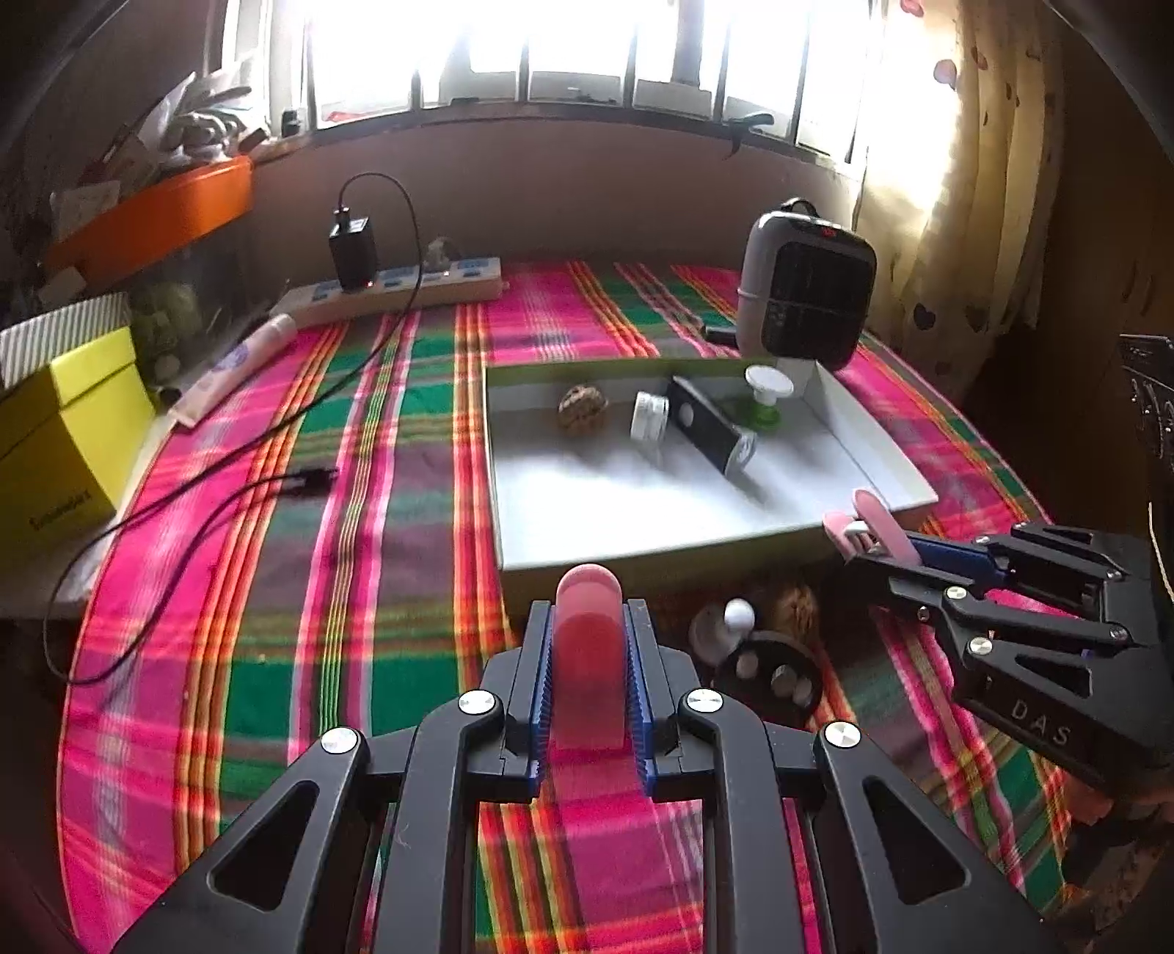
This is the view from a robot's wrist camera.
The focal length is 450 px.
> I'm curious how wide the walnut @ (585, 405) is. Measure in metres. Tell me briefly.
To grasp the walnut @ (585, 405), the gripper must open about 0.027 metres.
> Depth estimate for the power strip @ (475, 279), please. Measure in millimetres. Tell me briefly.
From the viewpoint of this photo, the power strip @ (475, 279) is 399 millimetres away.
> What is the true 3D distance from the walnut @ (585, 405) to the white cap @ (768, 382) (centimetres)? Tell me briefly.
The 3D distance between the walnut @ (585, 405) and the white cap @ (768, 382) comes to 12.2 centimetres.
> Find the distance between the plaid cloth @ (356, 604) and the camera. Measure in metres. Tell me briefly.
The camera is separated from the plaid cloth @ (356, 604) by 0.181 metres.
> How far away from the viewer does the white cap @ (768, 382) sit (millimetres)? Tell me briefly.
The range from the camera to the white cap @ (768, 382) is 269 millimetres.
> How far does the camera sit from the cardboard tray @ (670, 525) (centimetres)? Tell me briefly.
The cardboard tray @ (670, 525) lies at roughly 22.4 centimetres from the camera.
